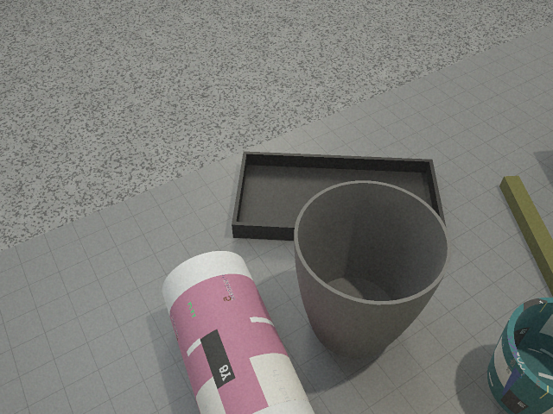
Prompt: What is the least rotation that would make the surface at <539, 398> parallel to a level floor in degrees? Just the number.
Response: 86

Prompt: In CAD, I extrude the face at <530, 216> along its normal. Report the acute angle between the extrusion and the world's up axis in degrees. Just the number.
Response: 0

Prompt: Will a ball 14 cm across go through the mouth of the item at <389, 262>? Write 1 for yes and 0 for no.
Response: 0

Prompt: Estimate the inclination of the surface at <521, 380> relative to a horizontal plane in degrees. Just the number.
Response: 86

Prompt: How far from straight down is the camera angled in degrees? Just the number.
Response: 41

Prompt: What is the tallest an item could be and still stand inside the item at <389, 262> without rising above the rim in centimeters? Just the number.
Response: 7

